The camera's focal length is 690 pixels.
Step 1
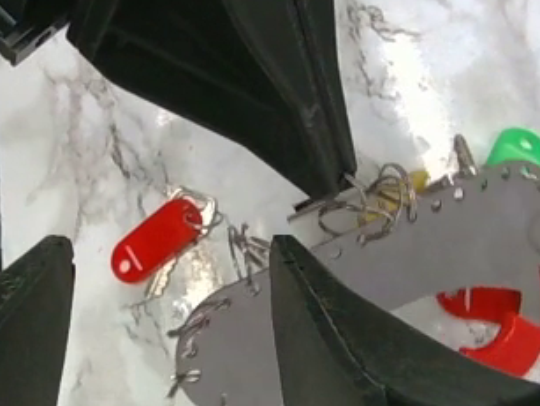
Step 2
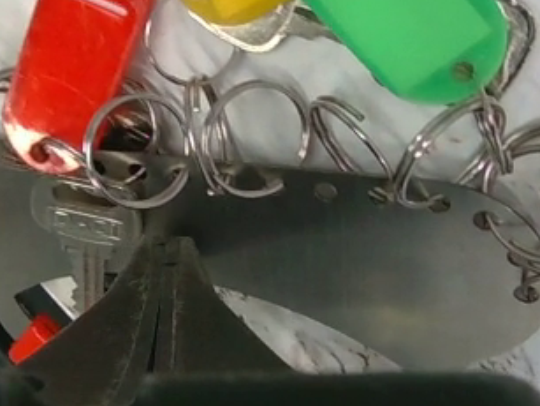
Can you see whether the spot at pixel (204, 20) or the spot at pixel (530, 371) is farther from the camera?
The spot at pixel (530, 371)
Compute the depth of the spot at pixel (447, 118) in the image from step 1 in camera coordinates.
Approximately 304 mm
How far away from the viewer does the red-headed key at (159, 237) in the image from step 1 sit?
Approximately 312 mm
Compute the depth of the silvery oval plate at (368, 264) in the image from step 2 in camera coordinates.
Approximately 142 mm
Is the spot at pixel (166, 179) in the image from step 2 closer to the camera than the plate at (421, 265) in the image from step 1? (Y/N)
Y
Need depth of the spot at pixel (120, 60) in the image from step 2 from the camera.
Approximately 131 mm
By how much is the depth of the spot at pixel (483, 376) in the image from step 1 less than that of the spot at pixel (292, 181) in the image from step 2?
60 mm
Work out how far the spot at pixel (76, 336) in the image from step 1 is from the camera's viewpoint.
Approximately 313 mm
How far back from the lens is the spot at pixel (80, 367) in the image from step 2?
Approximately 79 mm
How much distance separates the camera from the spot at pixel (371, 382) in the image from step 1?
Approximately 75 mm
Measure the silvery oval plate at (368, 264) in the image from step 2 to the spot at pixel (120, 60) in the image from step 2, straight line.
Approximately 64 mm
